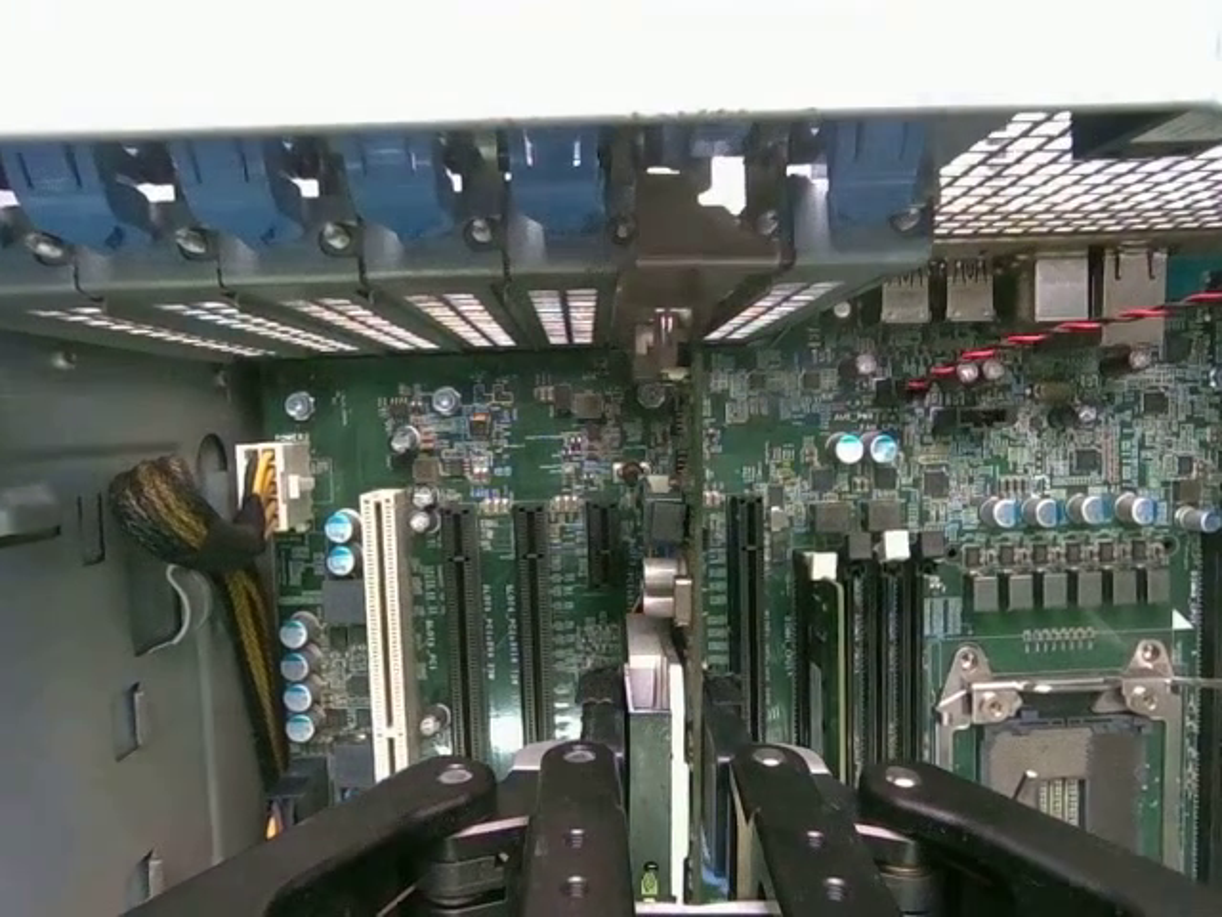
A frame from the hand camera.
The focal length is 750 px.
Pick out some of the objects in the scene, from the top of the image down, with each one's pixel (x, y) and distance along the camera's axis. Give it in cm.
silver cylindrical capacitor: [405, 438], 20.9 cm
silver cylindrical capacitor: [848, 449], 21.2 cm
black cable bundle: [159, 503], 14.8 cm
silver cylindrical capacitor: [1083, 509], 21.4 cm
silver cylindrical capacitor: [1131, 509], 21.5 cm
silver cylindrical capacitor: [999, 512], 21.4 cm
silver cylindrical capacitor: [1041, 512], 21.4 cm
black expansion slot: [745, 514], 21.0 cm
black expansion slot: [602, 516], 20.9 cm
silver cylindrical capacitor: [1192, 518], 21.9 cm
silver cylindrical capacitor: [342, 526], 21.0 cm
black expansion slot: [531, 547], 20.9 cm
silver cylindrical capacitor: [342, 560], 21.0 cm
green computer motherboard: [970, 577], 21.9 cm
white PCI slot: [388, 591], 20.5 cm
black expansion slot: [464, 618], 21.8 cm
silver cylindrical capacitor: [300, 629], 21.1 cm
silver cylindrical capacitor: [300, 663], 21.1 cm
silver cylindrical capacitor: [302, 696], 21.1 cm
silver cylindrical capacitor: [300, 726], 21.2 cm

